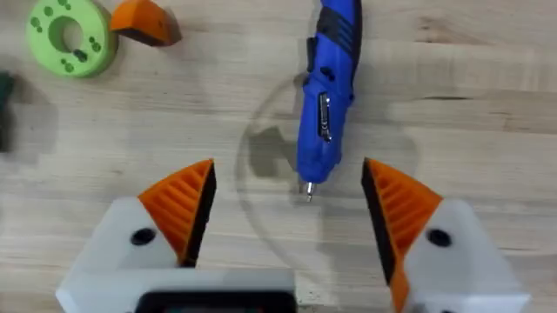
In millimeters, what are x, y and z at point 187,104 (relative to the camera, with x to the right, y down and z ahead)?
(-109, -54, 364)

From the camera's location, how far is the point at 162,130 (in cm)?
37.0

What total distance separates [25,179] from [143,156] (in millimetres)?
150

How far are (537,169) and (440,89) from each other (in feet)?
0.476

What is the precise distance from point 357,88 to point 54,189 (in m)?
0.380

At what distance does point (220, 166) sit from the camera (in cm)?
37.3

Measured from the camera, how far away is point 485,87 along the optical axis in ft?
1.145

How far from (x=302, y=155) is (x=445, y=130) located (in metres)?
0.167

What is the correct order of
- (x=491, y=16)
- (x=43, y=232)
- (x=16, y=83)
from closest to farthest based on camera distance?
(x=491, y=16) < (x=16, y=83) < (x=43, y=232)

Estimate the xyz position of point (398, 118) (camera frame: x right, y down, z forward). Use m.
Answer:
(0.130, -0.037, 0.358)

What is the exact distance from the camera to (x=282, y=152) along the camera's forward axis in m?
0.368

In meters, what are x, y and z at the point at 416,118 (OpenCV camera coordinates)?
(0.150, -0.037, 0.357)

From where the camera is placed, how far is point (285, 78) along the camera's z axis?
35.5 centimetres

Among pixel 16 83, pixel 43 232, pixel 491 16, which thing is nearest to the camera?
pixel 491 16

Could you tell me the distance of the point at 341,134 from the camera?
0.329 meters

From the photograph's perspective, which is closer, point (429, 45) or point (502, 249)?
point (429, 45)

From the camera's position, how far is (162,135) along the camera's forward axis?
37.0cm

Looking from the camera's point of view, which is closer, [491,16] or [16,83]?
[491,16]

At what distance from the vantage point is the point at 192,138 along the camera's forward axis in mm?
370

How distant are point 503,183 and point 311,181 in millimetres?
224

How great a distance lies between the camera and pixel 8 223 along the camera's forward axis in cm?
39.5

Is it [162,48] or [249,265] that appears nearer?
[162,48]

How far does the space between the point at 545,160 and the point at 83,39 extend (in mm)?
536
